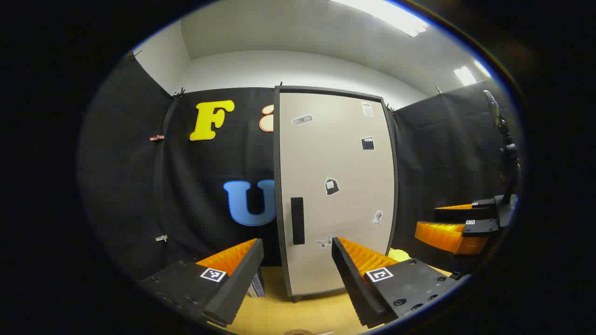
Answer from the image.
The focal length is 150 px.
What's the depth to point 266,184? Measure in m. 0.855
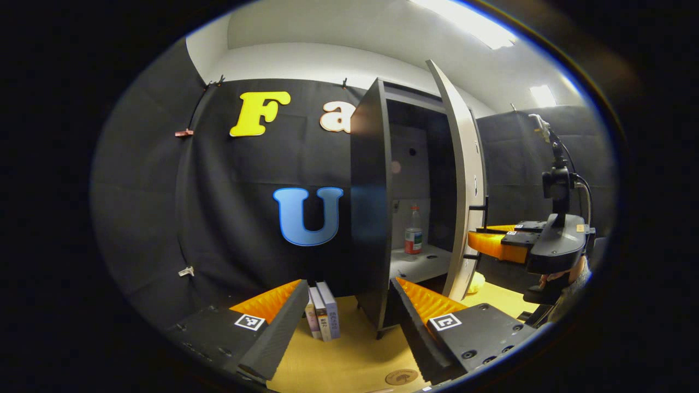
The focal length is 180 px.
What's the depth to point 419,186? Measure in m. 0.753
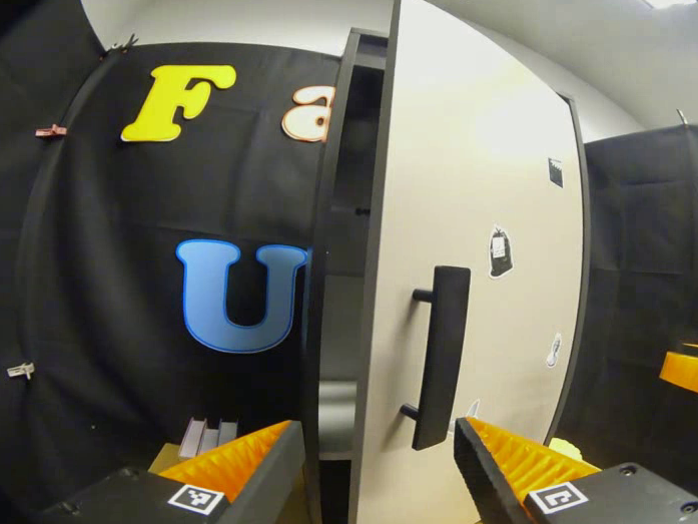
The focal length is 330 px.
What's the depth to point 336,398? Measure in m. 0.538
